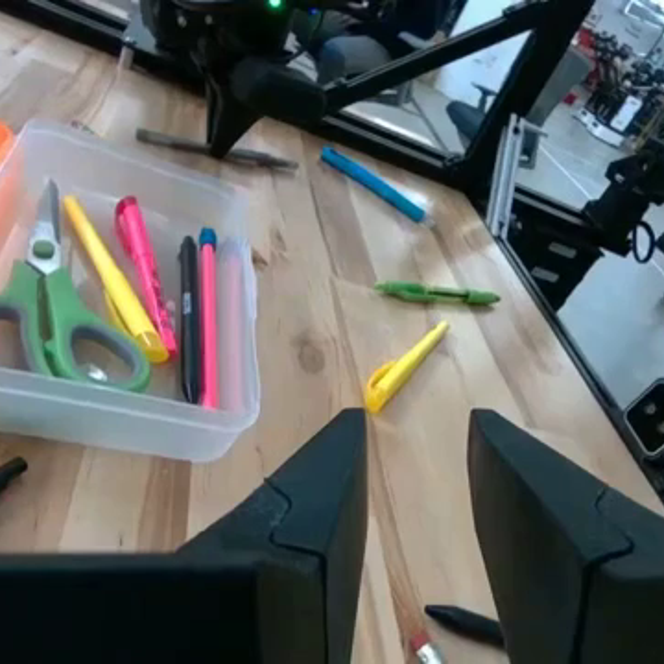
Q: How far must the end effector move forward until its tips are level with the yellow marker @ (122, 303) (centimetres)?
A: 18.9
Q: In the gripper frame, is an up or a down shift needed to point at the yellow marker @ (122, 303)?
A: down
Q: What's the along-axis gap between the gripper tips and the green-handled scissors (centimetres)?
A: 16.8
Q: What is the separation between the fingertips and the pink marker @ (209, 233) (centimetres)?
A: 31.9
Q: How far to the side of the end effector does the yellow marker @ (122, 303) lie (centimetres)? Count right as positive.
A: -13.5
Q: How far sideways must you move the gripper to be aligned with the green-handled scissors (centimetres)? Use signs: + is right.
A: -16.4
